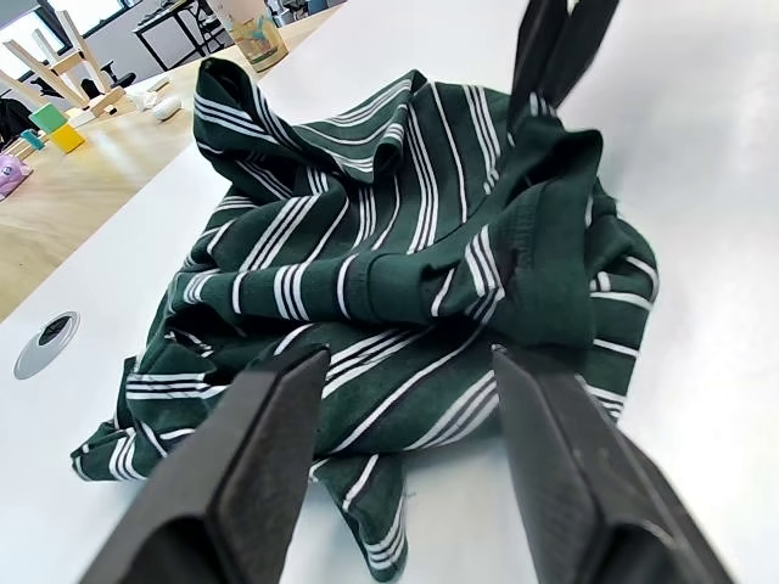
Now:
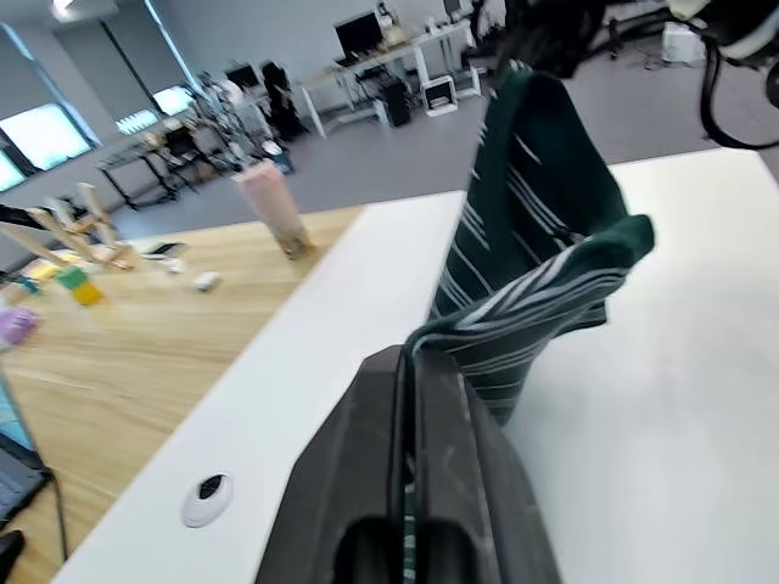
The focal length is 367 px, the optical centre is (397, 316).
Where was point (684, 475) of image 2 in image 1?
out of view
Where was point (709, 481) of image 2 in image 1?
out of view
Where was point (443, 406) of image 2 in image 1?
on the gripper
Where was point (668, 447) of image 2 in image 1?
out of view
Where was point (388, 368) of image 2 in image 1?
on the gripper
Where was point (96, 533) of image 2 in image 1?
out of view
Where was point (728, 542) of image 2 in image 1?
out of view
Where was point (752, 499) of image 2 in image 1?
out of view
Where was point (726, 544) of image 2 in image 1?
out of view
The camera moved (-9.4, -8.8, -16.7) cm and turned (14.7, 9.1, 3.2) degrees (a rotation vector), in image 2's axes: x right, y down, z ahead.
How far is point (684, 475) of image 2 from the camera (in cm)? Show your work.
In image 1: out of view, so can't triangulate
Depth ≈ 27.5 cm
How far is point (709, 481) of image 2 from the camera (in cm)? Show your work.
In image 1: out of view, so can't triangulate
Depth ≈ 26.7 cm
